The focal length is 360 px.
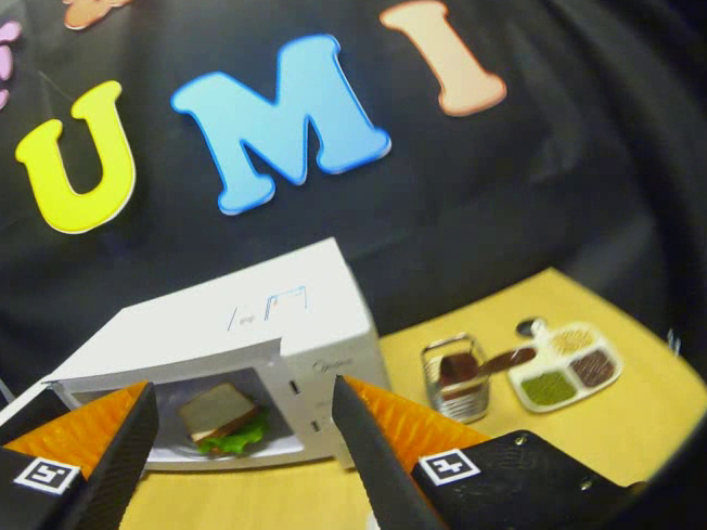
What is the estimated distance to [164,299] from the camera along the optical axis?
54.7 cm

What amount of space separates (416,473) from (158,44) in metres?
0.803

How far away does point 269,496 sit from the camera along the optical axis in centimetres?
35.2

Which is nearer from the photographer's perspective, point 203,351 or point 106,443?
point 106,443

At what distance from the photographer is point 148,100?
1.704 ft

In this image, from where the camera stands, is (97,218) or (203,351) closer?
(203,351)

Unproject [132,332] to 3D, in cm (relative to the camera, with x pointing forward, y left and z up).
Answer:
(41.5, 30.7, -11.8)

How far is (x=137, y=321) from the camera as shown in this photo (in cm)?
45.8

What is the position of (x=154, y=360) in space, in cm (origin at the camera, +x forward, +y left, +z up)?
(31.3, 20.3, -12.2)

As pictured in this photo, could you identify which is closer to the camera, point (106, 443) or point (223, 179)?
point (106, 443)

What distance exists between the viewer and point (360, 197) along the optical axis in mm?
642

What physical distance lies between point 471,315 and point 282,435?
407 mm

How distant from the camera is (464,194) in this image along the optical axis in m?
0.666

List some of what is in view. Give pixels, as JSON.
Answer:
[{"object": "table", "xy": [235, 528]}]

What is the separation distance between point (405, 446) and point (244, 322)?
29.6 centimetres

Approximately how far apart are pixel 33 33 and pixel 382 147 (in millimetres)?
921

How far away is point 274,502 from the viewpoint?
1.121 feet

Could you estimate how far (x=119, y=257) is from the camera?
0.591 m
